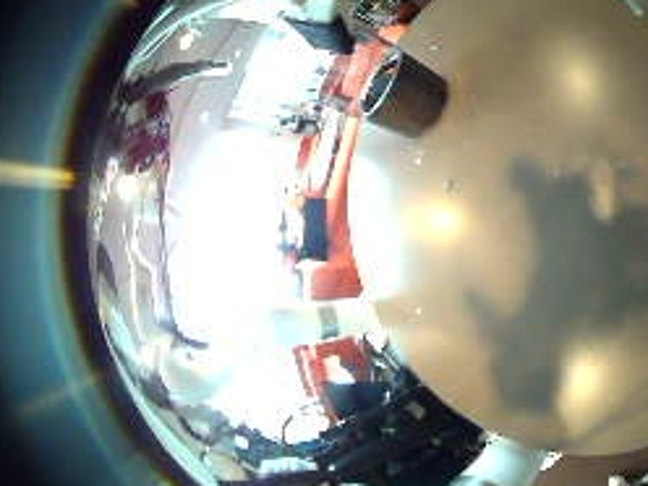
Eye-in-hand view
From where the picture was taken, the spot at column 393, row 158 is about 33 centimetres away.
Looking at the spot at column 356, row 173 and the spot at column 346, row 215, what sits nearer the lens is the spot at column 356, row 173.
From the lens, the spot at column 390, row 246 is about 33 centimetres away.
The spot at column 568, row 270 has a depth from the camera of 7 centimetres.
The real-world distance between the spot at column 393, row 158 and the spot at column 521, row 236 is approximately 27 centimetres.
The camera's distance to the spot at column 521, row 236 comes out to 11 centimetres.
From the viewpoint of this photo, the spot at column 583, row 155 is 4 centimetres away.
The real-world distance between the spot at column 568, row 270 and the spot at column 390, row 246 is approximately 27 centimetres.
